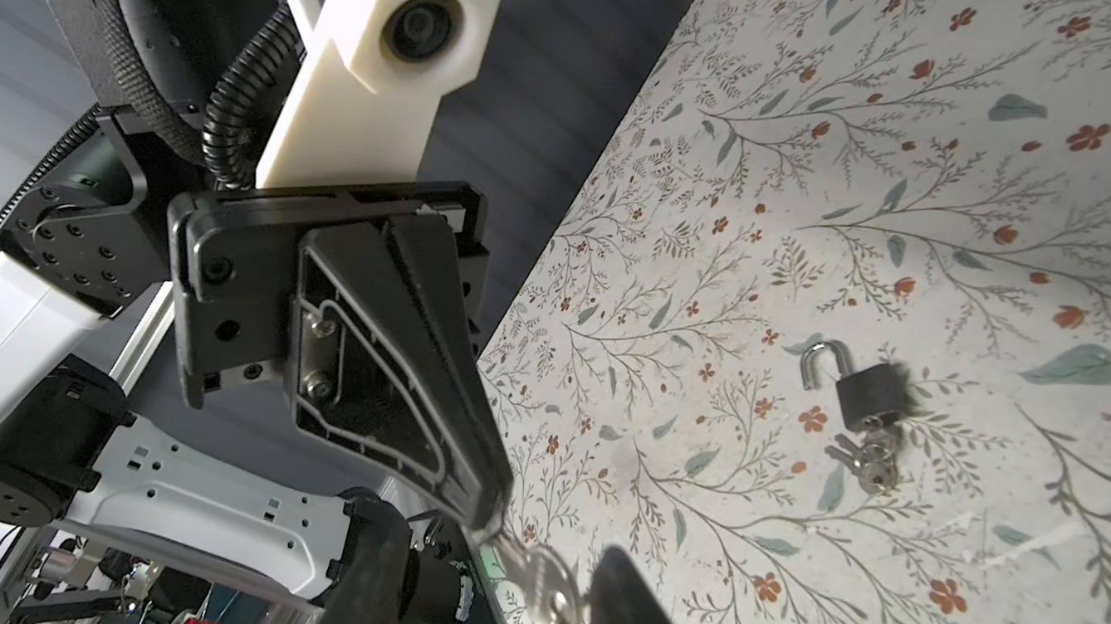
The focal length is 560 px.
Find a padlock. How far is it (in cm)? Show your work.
Pixel: (868, 390)
Opposite edges: (816, 342), (895, 421)
Span in the image = √((895 − 816)² + (421 − 342)²) = 112 px
Real span ≈ 6.6 cm
Distance from the camera = focal length × real span / span in the image = 560 × 6.6 / 112 = 33.0 cm
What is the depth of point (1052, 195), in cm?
29.8
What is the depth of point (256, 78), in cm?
17.3
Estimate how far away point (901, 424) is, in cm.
30.4
